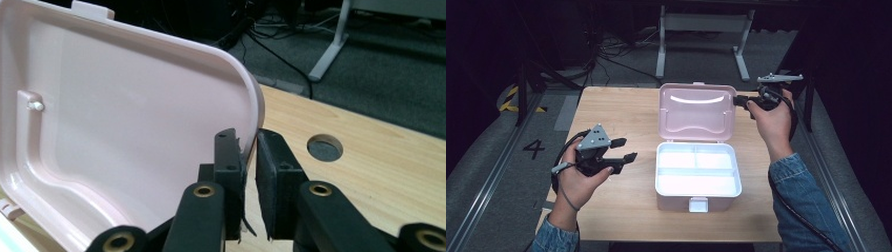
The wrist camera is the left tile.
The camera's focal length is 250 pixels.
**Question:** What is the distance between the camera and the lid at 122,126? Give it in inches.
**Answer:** The depth is 7.6 inches.

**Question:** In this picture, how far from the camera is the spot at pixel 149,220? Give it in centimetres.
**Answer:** About 18.9 centimetres from the camera.

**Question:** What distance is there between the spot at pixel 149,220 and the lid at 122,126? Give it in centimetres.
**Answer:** 7.3 centimetres

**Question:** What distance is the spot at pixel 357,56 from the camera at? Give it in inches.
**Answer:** Maybe 59.0 inches.

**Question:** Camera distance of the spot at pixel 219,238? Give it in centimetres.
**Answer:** About 5.2 centimetres.

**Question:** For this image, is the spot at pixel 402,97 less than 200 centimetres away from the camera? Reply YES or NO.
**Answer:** YES.

